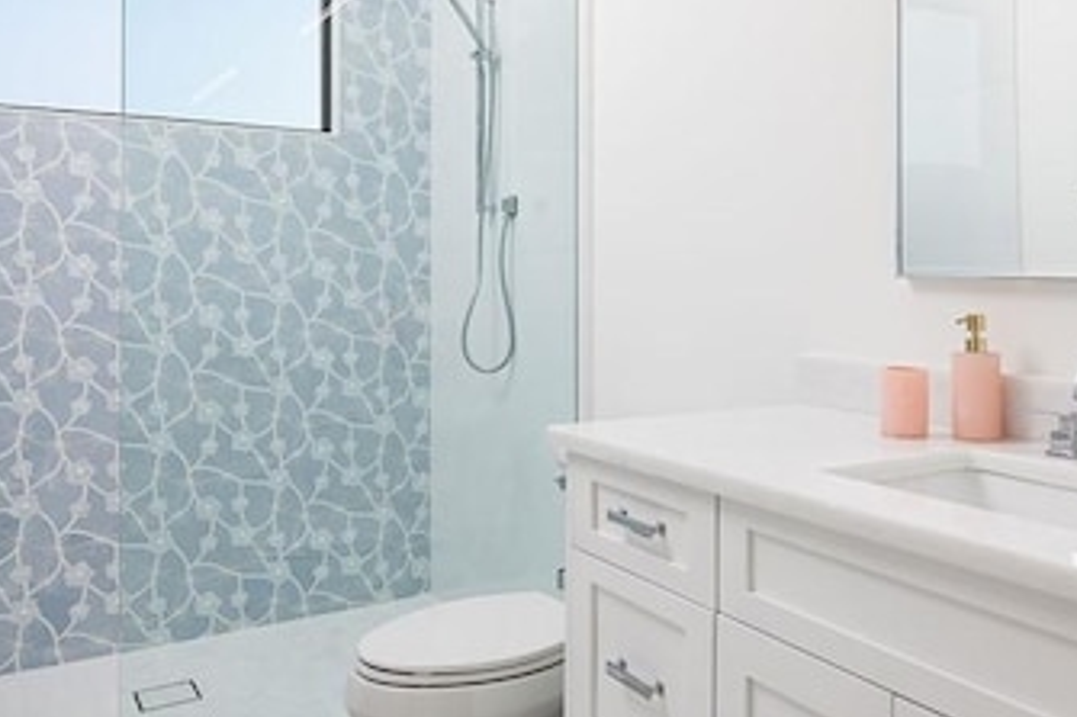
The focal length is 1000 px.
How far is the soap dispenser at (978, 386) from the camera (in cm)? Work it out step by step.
Edges: (979, 313), (978, 443)
Actual size ≈ 19.3 cm
Size in the image = √((979 − 978)² + (443 − 313)²) = 130 px
Distance = focal length × actual size ÷ size in the image = 1000 × 19.3 ÷ 130 = 148.5 cm
